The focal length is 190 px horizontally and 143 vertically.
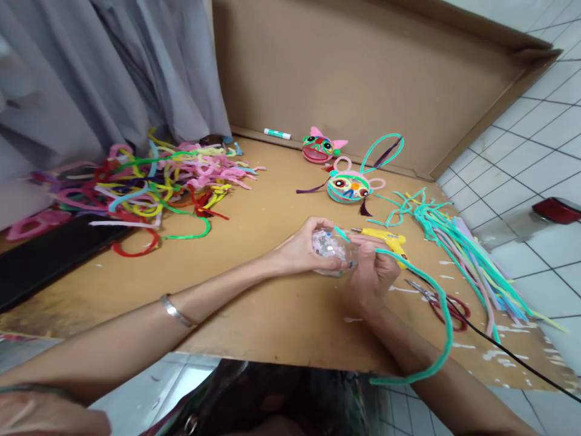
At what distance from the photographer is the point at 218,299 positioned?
23.5cm

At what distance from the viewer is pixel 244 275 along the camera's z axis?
0.243 meters

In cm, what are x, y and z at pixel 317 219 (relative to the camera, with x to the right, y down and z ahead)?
(4.2, 0.3, 28.6)

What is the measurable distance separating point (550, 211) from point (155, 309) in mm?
645

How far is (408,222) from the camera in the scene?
46.6cm

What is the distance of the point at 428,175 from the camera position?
2.313 ft

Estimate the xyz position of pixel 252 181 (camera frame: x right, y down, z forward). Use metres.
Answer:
(-0.092, -0.122, 0.505)

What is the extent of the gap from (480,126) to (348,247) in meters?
0.775

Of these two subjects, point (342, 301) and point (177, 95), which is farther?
point (177, 95)

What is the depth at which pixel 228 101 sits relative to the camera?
2.300 ft

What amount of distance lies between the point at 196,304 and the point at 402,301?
0.313 meters

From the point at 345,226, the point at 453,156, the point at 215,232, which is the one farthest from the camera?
the point at 453,156

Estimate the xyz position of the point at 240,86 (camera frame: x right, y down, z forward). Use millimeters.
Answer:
(-158, -576, 661)

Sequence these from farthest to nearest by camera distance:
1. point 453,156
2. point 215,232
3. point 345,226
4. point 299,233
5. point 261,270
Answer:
point 453,156, point 345,226, point 215,232, point 299,233, point 261,270

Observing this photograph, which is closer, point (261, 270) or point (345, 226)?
point (261, 270)

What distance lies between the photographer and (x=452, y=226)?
0.433m

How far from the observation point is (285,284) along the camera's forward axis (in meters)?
0.305

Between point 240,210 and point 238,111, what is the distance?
557 mm

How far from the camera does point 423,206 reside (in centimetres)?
51.3

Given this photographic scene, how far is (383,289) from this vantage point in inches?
8.33

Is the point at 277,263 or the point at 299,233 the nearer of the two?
the point at 277,263

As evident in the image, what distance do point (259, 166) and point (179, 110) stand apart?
0.216 meters

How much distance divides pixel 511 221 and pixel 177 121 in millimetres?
827
